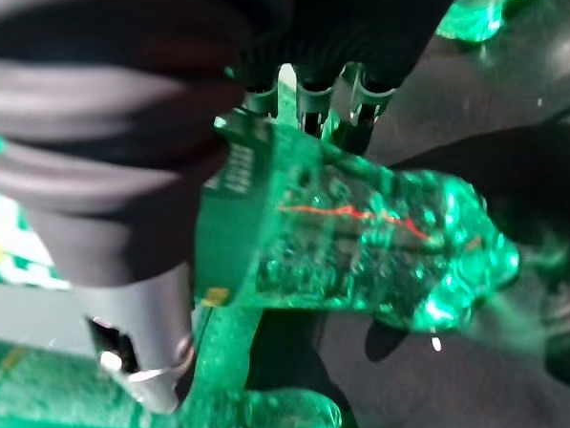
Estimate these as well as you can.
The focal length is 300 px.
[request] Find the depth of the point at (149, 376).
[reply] 7.0 cm
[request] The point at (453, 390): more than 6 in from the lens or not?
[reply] no
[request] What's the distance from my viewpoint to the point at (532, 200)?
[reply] 12.3 cm
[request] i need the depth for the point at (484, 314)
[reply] 11.8 cm
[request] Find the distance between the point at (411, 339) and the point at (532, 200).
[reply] 7.2 cm
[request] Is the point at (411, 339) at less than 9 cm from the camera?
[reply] no
